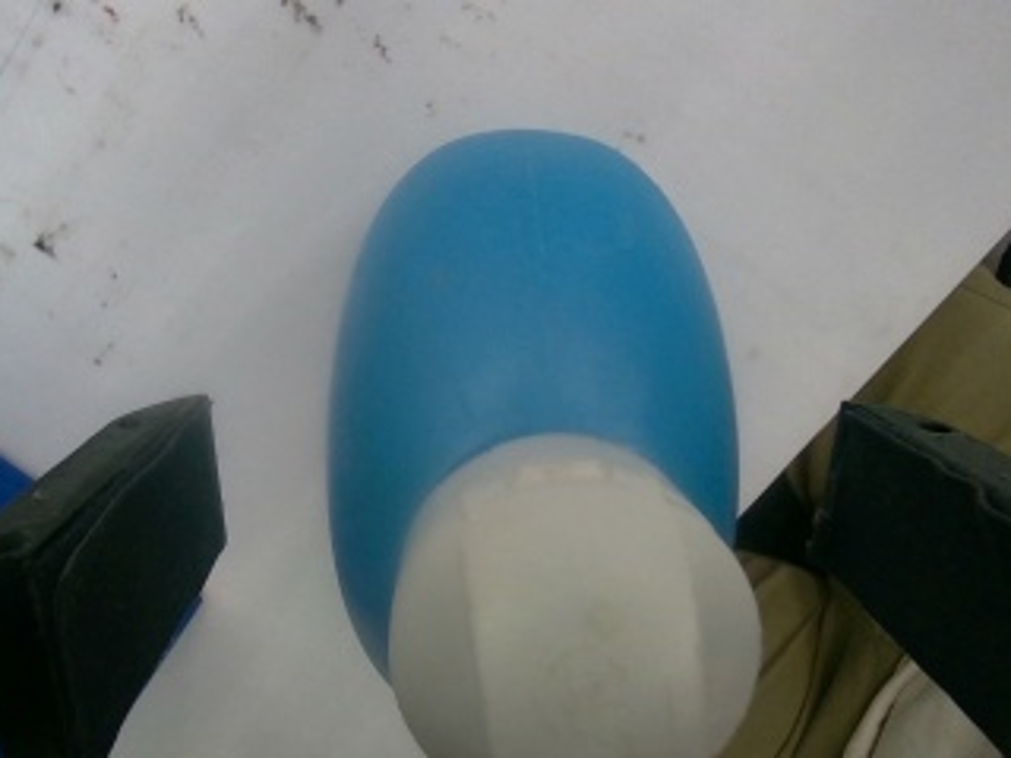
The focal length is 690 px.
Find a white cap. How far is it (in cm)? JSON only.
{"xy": [576, 630], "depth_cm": 4.5}
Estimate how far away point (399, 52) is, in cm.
22.1
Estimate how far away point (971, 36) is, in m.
0.220
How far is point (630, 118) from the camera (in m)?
0.225
